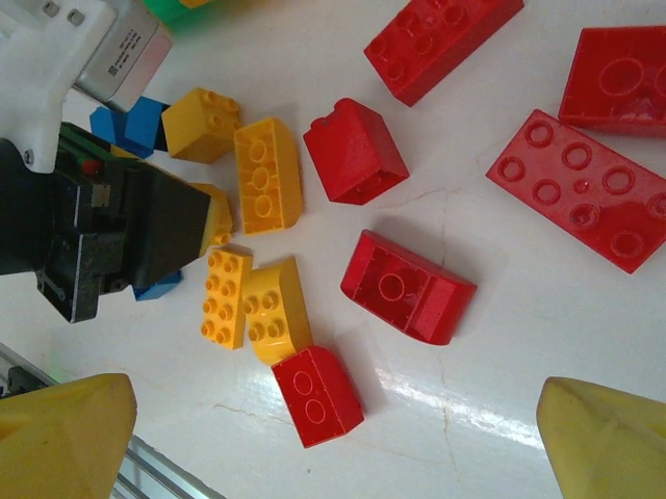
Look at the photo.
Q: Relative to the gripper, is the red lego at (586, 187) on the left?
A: No
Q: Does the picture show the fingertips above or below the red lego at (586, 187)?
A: Below
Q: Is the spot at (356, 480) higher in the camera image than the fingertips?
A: No
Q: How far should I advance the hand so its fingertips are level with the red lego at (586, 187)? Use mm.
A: 74
